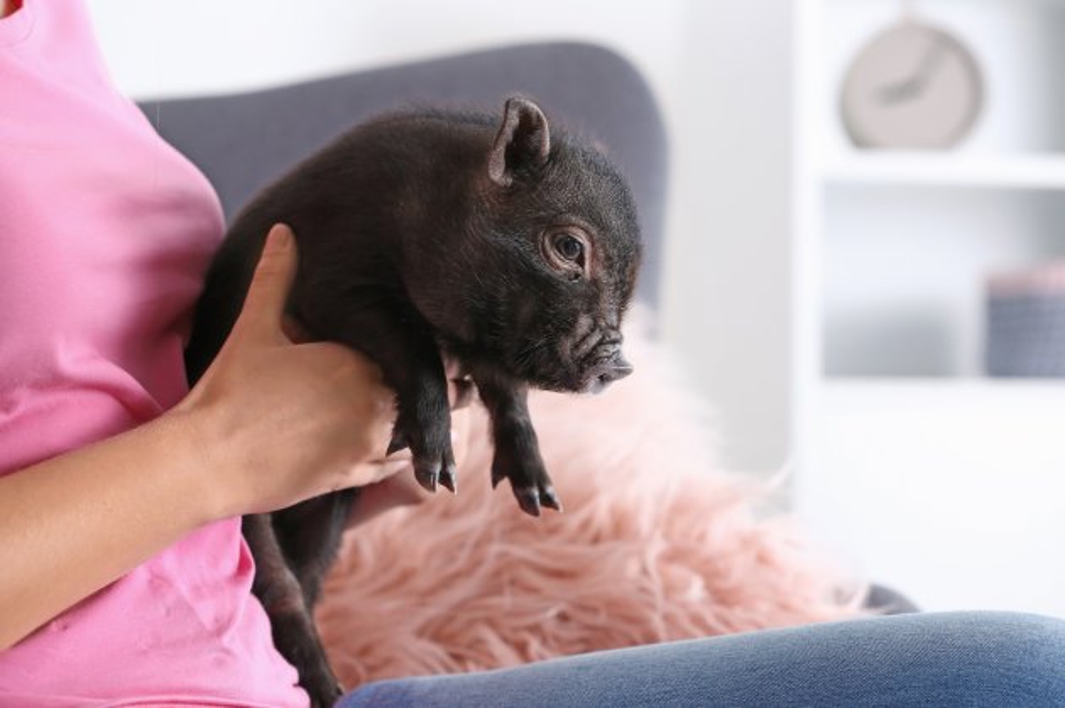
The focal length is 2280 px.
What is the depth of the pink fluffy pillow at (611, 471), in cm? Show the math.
Opposite edges: (329, 656), (856, 580)
Physical size ≈ 35.4 cm
Size in the image = √((856 − 329)² + (656 − 580)²) = 532 px
Depth = focal length × physical size / size in the image = 2280 × 35.4 / 532 = 151.7 cm
